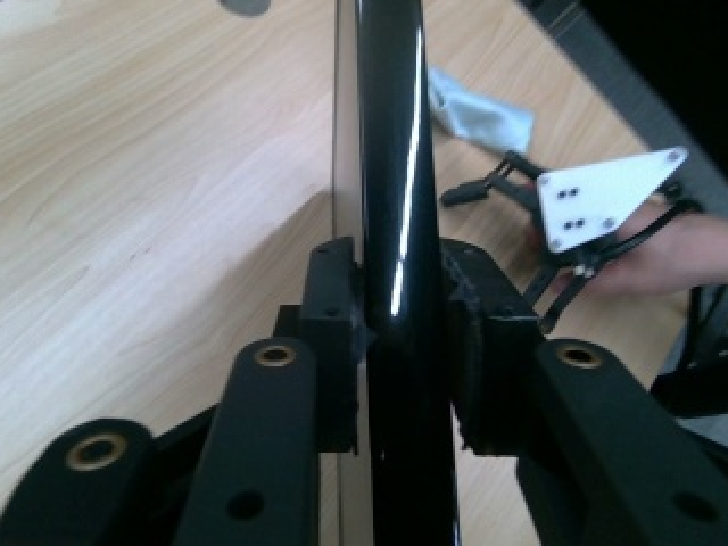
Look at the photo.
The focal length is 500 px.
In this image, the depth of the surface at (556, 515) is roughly 7 cm.
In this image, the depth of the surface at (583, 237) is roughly 32 cm.
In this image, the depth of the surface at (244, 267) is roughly 36 cm.
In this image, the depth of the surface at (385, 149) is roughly 10 cm.
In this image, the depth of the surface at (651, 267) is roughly 39 cm.
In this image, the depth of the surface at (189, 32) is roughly 39 cm.
